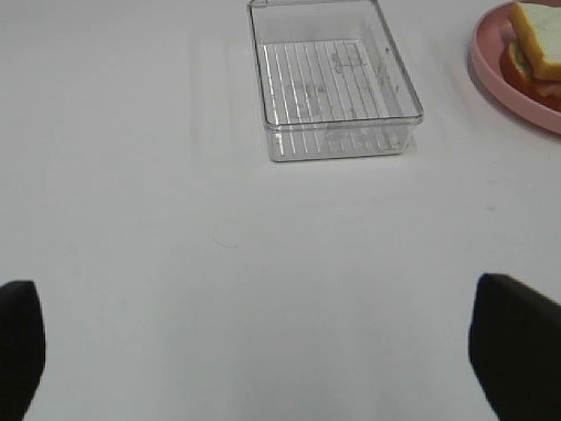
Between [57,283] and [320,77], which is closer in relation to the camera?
[57,283]

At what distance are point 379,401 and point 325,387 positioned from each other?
34mm

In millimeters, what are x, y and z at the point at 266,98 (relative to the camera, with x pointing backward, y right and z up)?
(-520, -13, 108)

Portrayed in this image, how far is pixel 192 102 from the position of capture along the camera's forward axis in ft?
1.715

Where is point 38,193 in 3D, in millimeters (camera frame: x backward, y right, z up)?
(-445, -201, 14)

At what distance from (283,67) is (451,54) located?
0.592ft

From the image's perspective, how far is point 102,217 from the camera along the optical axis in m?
0.434

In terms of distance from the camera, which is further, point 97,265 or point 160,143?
point 160,143

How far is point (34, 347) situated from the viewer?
0.116 m

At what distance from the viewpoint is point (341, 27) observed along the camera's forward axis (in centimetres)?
58.4

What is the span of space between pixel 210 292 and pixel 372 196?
15.9cm

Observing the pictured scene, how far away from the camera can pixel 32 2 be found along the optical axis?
0.615 meters

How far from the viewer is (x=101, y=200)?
44.4 cm

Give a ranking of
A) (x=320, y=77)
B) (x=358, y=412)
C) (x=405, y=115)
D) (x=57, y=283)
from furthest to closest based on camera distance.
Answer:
(x=320, y=77) > (x=405, y=115) > (x=57, y=283) > (x=358, y=412)

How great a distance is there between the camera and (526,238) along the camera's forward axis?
440 mm

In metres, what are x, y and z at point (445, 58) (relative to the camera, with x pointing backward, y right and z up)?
(-0.577, 0.174, 0.161)

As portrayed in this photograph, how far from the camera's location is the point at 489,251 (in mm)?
430

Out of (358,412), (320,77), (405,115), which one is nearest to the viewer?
(358,412)

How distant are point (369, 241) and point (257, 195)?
0.098 metres

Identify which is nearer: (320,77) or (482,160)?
(482,160)

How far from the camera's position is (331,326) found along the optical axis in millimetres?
385

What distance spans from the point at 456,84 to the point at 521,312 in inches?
19.22

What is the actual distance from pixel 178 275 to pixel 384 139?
21.1 cm
